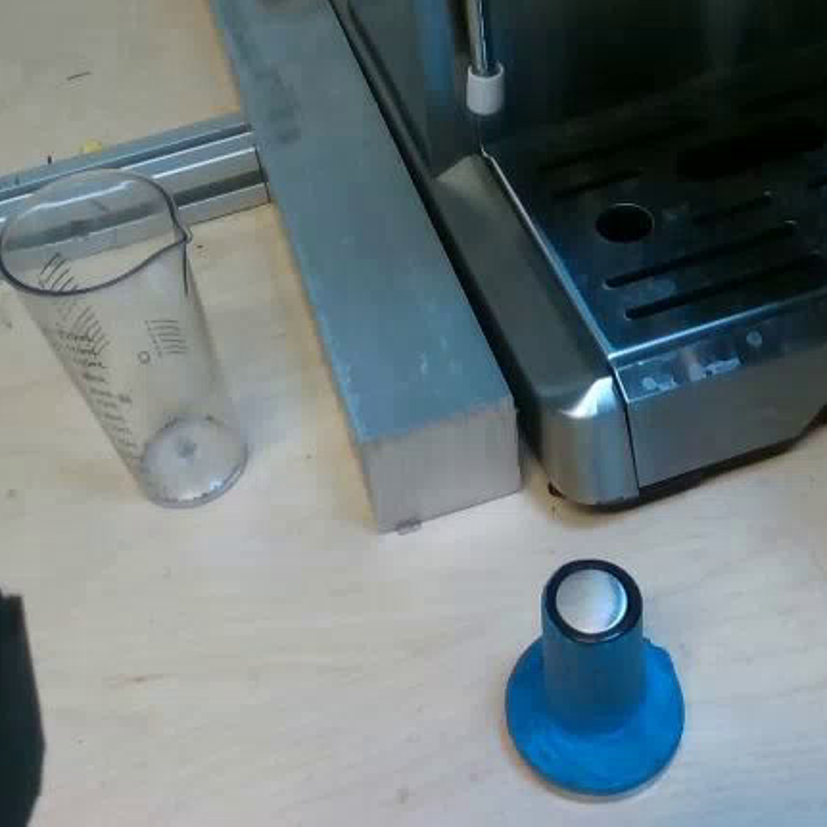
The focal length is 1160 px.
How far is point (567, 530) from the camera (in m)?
0.382
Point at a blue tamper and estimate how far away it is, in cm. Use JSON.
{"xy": [595, 684], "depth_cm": 29.8}
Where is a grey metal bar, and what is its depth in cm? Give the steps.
Pixel: (355, 233)
Edges: (283, 220), (410, 178)
Apparent size = sqrt((410 - 283)**2 + (220 - 178)**2) = 134 px
Real size ~ 4.9 cm
Distance = focal length * real size / apparent size = 1160 * 4.9 / 134 = 42.4 cm
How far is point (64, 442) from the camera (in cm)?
43.5
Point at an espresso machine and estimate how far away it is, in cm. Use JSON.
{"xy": [739, 194], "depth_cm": 39.4}
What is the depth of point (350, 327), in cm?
38.6
